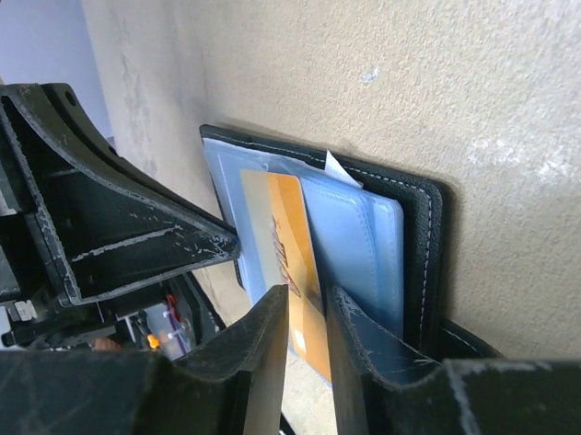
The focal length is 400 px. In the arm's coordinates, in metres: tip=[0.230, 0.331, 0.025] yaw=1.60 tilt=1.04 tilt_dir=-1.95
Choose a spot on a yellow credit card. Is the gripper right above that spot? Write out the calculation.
Yellow credit card: pixel (273, 188)
Spot straight below the gripper: (317, 292)
Offset right in the image ≈ -0.026 m
Offset up in the image ≈ 0.034 m
Image right, in the arm's axes = (cos(yaw), sin(yaw)) = (cos(1.60), sin(1.60)) = (-0.029, 1.000)
Image up, in the arm's axes = (-sin(yaw), cos(yaw)) = (-1.000, -0.029)
Move = offset right × image right + offset up × image up = -0.026 × (-0.029, 1.000) + 0.034 × (-1.000, -0.029) = (-0.033, -0.027) m
Goal = tip + move = (0.230, 0.331) + (-0.033, -0.027) = (0.197, 0.304) m
Length of the move = √((-0.033)² + (-0.027)²) = 0.043 m
Lined up (within 0.02 m)? 0.043 ≥ 0.02, so no
